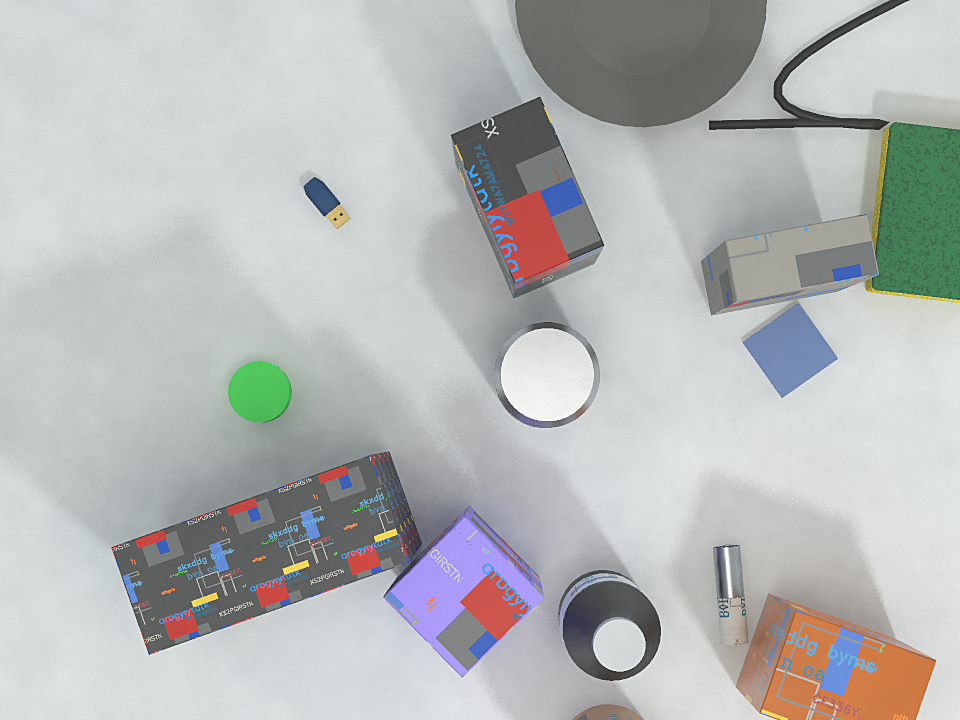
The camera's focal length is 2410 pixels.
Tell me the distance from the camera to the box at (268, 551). 1.39 metres
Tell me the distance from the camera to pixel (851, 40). 1.63 metres
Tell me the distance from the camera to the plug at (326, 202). 1.62 metres
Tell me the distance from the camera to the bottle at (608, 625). 1.39 metres
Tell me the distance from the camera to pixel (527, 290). 1.60 metres
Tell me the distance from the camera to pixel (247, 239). 1.63 metres
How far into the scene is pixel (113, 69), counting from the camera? 1.63 metres
